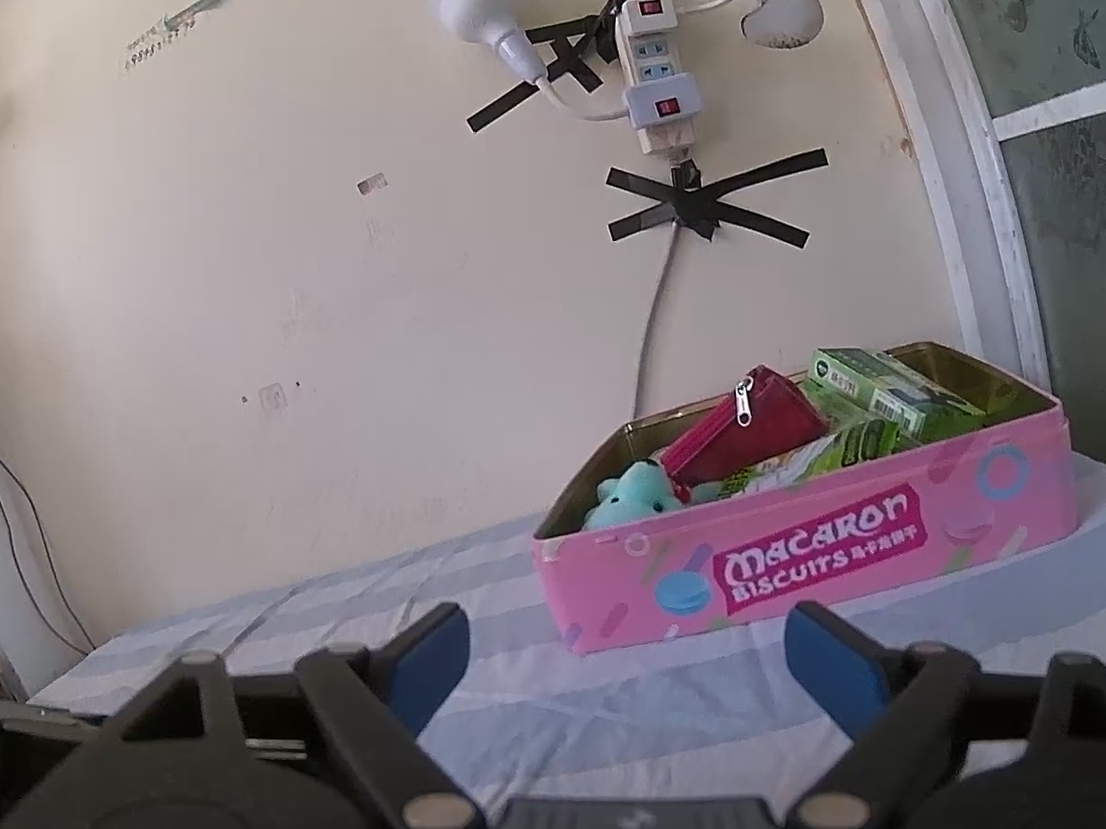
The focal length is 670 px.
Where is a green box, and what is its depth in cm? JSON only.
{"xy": [876, 382], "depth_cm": 46.6}
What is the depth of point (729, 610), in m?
0.348
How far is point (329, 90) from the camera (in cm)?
58.8
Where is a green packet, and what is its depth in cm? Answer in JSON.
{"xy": [866, 438], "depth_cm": 37.3}
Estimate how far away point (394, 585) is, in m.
0.591
